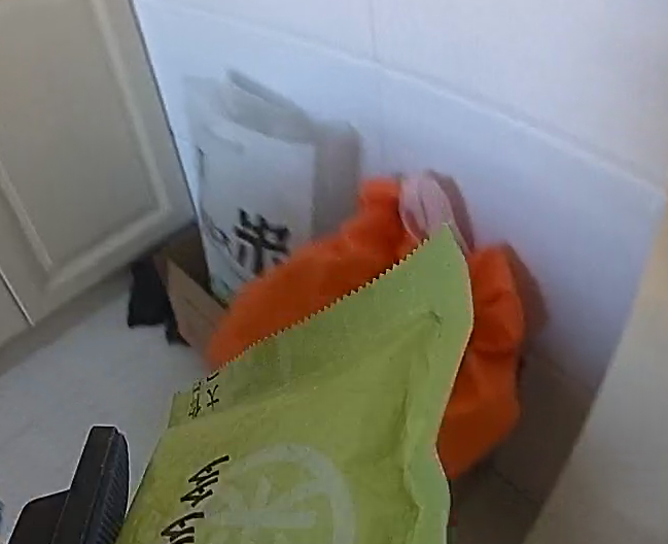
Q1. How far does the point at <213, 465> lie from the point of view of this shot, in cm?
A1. The depth is 9.2 centimetres.

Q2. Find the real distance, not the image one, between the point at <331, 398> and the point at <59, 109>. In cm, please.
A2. About 103.5 centimetres apart.

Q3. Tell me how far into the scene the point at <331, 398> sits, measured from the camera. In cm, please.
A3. It's roughly 8.9 centimetres from the lens.

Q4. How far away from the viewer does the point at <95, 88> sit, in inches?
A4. Depth: 39.6 inches.

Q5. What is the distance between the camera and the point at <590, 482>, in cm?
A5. The depth is 54.4 centimetres.

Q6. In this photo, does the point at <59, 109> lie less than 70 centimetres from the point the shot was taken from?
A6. No.

